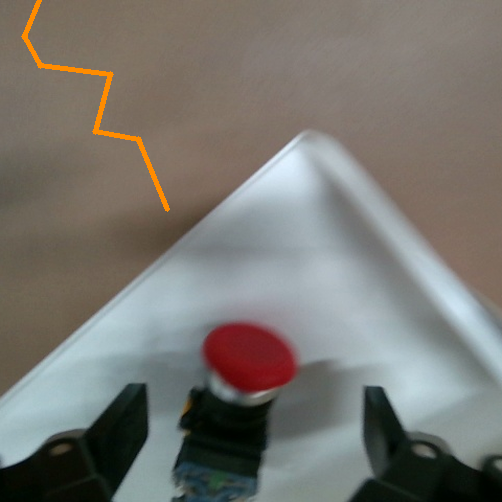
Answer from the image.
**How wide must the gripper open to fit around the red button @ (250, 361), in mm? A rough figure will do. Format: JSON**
{"estimate_mm": 48}

